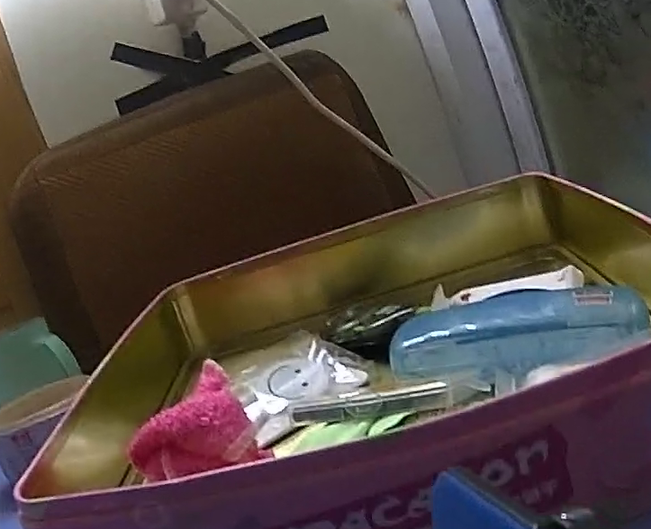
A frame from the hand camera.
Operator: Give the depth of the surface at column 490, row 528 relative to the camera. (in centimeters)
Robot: 10.5
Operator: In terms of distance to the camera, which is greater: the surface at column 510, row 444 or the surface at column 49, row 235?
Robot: surface at column 49, row 235
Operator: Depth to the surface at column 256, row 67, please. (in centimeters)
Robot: 62.0
